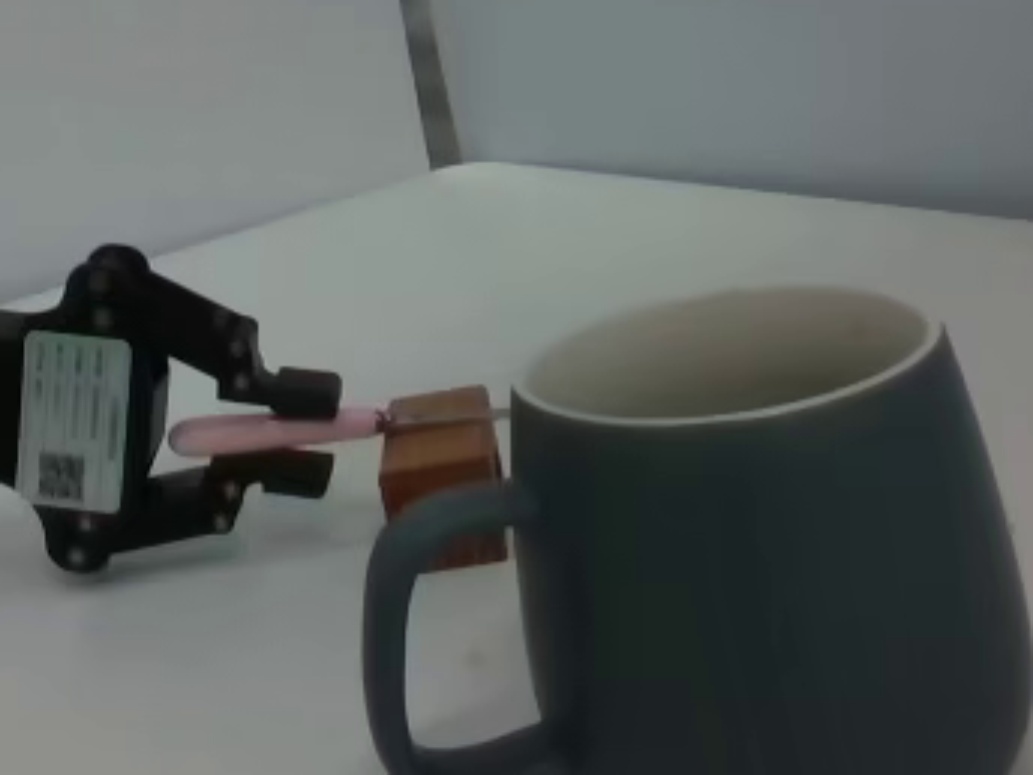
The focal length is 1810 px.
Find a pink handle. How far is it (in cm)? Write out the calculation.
Position in the image: (202, 437)
Endpoints: (169, 441), (384, 417)
Span in pixels = √((384 − 169)² + (441 − 417)²) = 216 px
Actual span ≈ 6.1 cm
Depth = focal length × actual span / span in pixels = 1810 × 6.1 / 216 = 51.1 cm
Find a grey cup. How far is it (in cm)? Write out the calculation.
Position in the image: (749, 503)
Endpoints: (367, 579), (1019, 579)
Span in pixels = 1019 − 367 = 652 px
Actual span ≈ 11.7 cm
Depth = focal length × actual span / span in pixels = 1810 × 11.7 / 652 = 32.5 cm
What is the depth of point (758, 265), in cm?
71.3
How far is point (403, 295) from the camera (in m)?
0.772
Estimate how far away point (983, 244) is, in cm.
68.6
